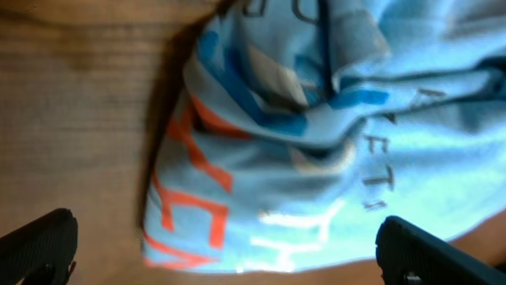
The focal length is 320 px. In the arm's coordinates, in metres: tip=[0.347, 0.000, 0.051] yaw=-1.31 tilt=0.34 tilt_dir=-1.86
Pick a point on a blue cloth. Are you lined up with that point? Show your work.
Blue cloth: pixel (357, 118)
Spot straight below the gripper: (206, 166)
Offset right in the picture ≈ 0.056 m
Offset up in the picture ≈ 0.015 m
Picture right, in the arm's axes = (cos(yaw), sin(yaw)) = (cos(-1.31), sin(-1.31)) = (0.258, -0.966)
Picture up, in the arm's axes = (-sin(yaw), cos(yaw)) = (0.966, 0.258)
Move = offset right * picture right + offset up * picture up = 0.056 * (0.258, -0.966) + 0.015 * (0.966, 0.258) = (0.029, -0.050) m
Target = tip + move = (0.347, 0.000) + (0.029, -0.050) = (0.376, -0.050) m
Distance to move = sqrt(0.029^2 + (-0.050)^2) = 0.058 m
Lined up (within 0.02 m)? 0.058 >= 0.02, so no
